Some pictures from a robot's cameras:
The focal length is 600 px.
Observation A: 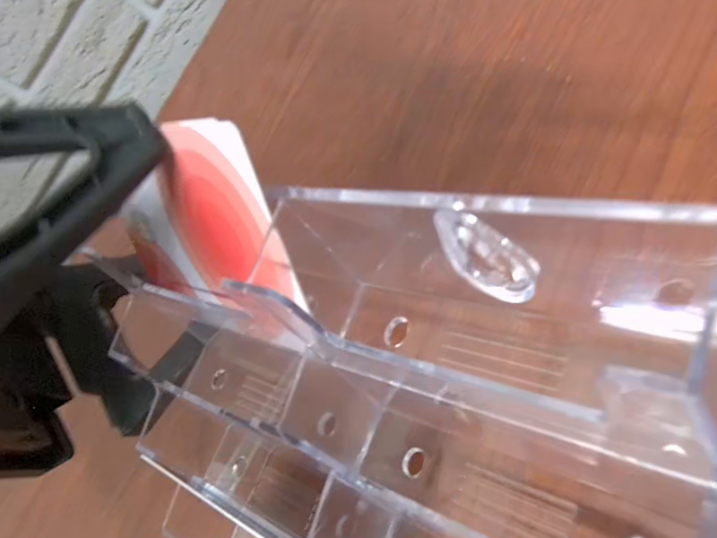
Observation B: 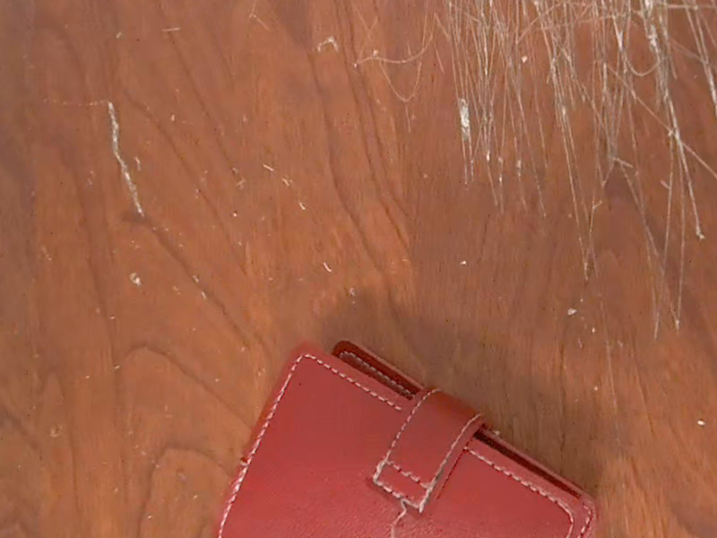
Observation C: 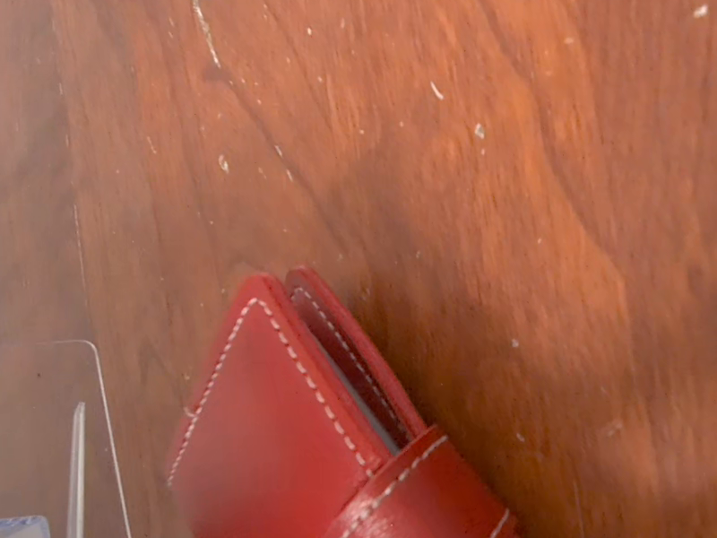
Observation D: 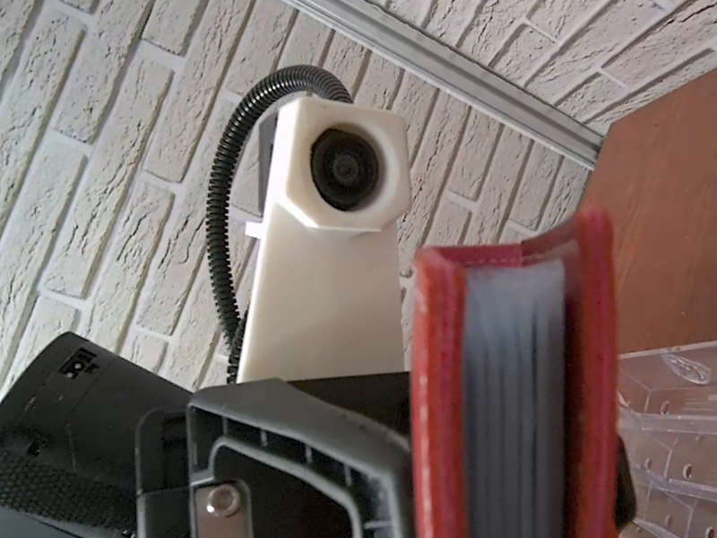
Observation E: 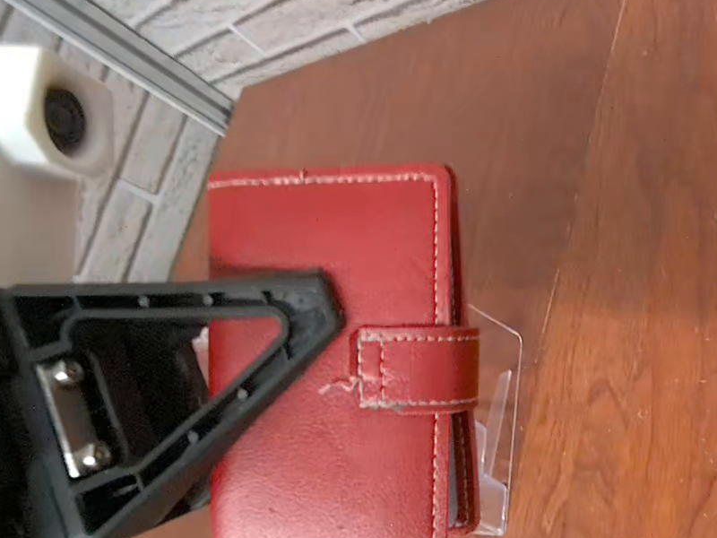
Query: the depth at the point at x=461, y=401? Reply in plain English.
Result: The camera is separated from the point at x=461, y=401 by 160 millimeters.
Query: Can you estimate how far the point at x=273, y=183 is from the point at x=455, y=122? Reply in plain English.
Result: From the point at x=455, y=122 to the point at x=273, y=183 it is 303 millimeters.
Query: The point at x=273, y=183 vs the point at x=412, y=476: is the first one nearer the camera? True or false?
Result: false
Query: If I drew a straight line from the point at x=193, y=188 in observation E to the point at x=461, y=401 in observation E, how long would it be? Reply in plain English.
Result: distance from the point at x=193, y=188 in observation E to the point at x=461, y=401 in observation E is roughly 742 millimeters
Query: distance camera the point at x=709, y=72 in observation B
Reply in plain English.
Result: The point at x=709, y=72 in observation B has a depth from the camera of 206 millimeters.
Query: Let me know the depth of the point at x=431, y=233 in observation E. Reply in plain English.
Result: The camera depth at the point at x=431, y=233 in observation E is 166 millimeters.
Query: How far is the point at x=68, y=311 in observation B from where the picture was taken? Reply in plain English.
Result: The distance between the lens and the point at x=68, y=311 in observation B is 276 millimeters.
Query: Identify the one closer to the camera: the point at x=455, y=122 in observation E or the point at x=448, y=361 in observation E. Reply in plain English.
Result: Checking the point at x=455, y=122 in observation E against the point at x=448, y=361 in observation E, the one with less depth is the point at x=448, y=361 in observation E.
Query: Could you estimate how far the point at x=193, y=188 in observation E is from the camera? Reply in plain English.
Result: The depth of the point at x=193, y=188 in observation E is 856 millimeters.
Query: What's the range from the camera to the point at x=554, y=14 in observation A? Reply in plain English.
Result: By my estimate, the point at x=554, y=14 in observation A is 265 millimeters from the camera.
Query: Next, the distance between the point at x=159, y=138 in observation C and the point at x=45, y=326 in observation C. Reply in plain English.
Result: The real-world distance between the point at x=159, y=138 in observation C and the point at x=45, y=326 in observation C is approximately 122 millimeters.
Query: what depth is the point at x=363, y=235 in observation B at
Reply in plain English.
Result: The distance from the camera to the point at x=363, y=235 in observation B is 239 millimeters.
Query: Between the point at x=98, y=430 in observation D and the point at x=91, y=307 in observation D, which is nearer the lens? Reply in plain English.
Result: Comparing the point at x=91, y=307 in observation D and the point at x=98, y=430 in observation D, the smaller distance from the camera belongs to the point at x=98, y=430 in observation D.
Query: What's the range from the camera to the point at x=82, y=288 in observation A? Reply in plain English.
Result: The camera is separated from the point at x=82, y=288 in observation A by 267 millimeters.
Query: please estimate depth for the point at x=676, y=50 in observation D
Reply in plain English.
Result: From the lens, the point at x=676, y=50 in observation D is about 528 millimeters away.
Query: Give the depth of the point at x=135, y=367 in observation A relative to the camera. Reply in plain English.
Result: The point at x=135, y=367 in observation A sits 251 millimeters from the camera.
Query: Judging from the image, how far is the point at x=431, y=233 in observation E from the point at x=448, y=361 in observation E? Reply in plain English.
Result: Taking depth into account, the point at x=431, y=233 in observation E and the point at x=448, y=361 in observation E are 33 millimeters apart.
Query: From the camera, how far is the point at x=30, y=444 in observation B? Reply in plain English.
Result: Relative to the camera, the point at x=30, y=444 in observation B sits at a depth of 265 millimeters.
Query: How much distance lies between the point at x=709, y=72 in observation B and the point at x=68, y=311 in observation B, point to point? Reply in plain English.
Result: From the point at x=709, y=72 in observation B to the point at x=68, y=311 in observation B it is 264 millimeters.
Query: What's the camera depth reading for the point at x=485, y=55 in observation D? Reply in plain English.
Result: The distance between the lens and the point at x=485, y=55 in observation D is 746 millimeters.
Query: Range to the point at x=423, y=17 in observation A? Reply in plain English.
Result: From the lens, the point at x=423, y=17 in observation A is about 339 millimeters away.
